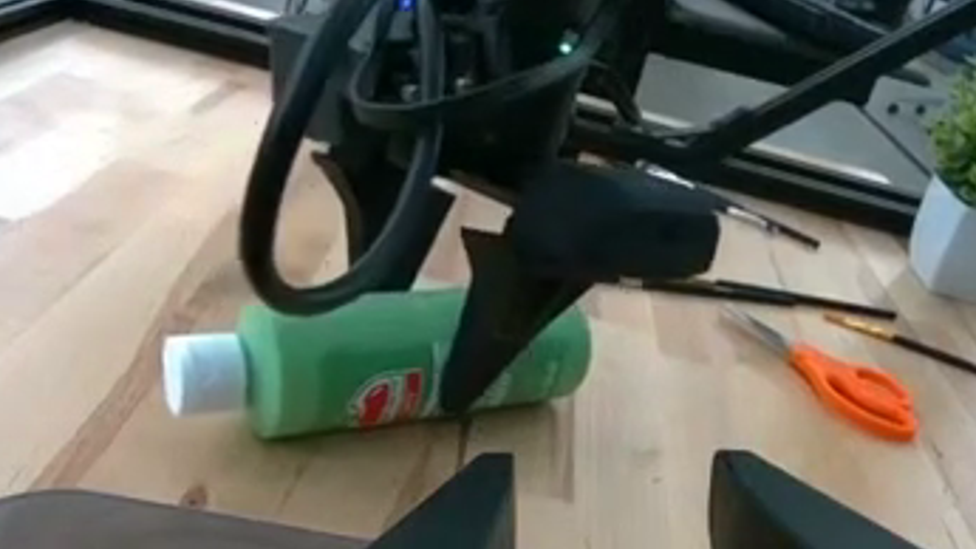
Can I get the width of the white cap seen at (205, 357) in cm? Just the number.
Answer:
2.5
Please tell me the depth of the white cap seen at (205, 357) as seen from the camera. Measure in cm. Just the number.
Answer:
30.9
